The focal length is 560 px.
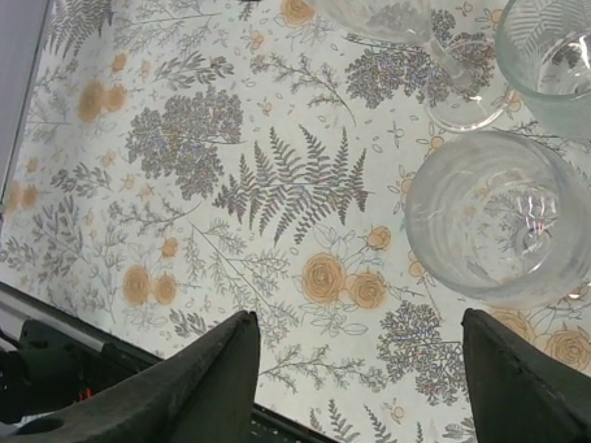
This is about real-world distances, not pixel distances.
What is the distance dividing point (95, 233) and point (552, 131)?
466 mm

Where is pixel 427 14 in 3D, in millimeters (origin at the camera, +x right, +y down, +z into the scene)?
(69, -106, 289)

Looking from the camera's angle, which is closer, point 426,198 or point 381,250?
point 426,198

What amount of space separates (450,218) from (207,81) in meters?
0.386

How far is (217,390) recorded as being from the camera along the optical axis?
10.7 centimetres

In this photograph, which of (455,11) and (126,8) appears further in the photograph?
(126,8)

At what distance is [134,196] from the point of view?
0.583 m

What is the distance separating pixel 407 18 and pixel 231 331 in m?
0.207

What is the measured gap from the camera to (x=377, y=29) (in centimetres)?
27.5

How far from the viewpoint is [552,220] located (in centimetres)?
20.1

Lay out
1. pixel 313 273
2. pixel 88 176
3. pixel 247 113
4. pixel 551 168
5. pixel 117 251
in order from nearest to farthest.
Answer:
pixel 551 168, pixel 313 273, pixel 247 113, pixel 117 251, pixel 88 176

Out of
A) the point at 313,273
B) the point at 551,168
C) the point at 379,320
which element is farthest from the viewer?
the point at 313,273

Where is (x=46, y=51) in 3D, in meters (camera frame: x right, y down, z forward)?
(-0.293, -0.201, 0.717)

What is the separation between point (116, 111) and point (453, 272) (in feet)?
1.651

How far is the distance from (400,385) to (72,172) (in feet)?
1.463

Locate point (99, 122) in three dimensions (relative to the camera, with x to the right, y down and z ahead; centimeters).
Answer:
(-20.6, -10.4, 63.3)

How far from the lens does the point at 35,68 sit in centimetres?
73.8

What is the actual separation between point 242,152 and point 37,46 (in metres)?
0.402

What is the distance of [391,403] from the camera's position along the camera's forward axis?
388mm

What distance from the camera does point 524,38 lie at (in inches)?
10.90

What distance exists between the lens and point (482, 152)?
205 millimetres

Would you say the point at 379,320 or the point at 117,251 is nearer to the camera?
the point at 379,320

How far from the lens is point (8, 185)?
727 mm
